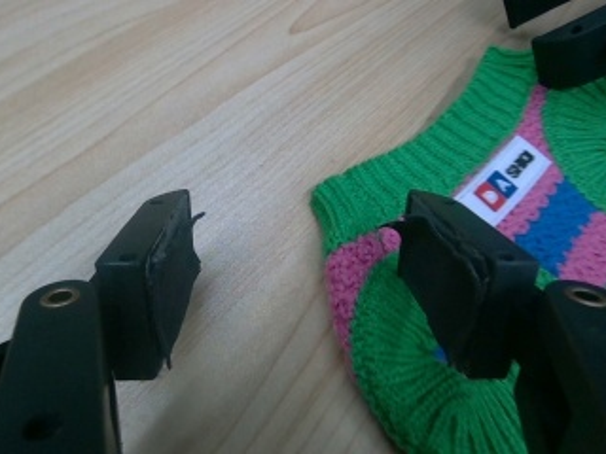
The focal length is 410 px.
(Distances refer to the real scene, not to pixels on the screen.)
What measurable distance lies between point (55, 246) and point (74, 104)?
0.164ft

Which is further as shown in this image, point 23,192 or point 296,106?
point 296,106

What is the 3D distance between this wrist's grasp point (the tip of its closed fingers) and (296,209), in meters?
0.016

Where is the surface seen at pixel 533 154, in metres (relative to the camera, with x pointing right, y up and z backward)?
(0.073, 0.023, -0.137)

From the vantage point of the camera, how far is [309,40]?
0.527 ft

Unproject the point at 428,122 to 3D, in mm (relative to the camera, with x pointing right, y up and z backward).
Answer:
(45, 38, -153)

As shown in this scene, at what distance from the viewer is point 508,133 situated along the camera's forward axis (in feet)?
0.463

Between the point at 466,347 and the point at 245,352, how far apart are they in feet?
0.177

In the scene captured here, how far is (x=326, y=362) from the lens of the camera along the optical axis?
0.108 metres

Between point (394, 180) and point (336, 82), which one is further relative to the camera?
point (336, 82)

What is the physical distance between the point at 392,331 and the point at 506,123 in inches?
3.50

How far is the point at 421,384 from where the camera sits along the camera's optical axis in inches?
3.62

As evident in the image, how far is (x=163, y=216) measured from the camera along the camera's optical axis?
0.278 feet

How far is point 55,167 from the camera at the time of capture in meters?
0.116

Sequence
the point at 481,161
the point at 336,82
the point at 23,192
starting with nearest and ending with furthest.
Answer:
the point at 23,192, the point at 481,161, the point at 336,82

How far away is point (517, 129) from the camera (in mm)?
143

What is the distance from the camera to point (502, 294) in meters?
0.070

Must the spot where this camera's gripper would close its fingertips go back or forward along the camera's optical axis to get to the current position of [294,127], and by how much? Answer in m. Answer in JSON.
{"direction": "forward", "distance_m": 0.028}

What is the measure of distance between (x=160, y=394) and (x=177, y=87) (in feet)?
0.322

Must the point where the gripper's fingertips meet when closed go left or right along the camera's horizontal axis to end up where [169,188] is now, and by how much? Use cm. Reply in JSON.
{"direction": "left", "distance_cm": 4.1}

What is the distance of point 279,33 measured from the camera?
159mm

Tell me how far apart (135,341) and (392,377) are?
5.6cm

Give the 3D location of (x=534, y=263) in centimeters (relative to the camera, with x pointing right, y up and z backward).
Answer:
(3.7, -0.6, -6.8)

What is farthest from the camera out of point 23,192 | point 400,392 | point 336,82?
point 336,82

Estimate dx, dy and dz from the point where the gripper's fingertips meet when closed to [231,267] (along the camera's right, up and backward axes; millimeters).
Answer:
(-20, -9, -2)

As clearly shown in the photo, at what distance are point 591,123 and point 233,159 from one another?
13.0 centimetres
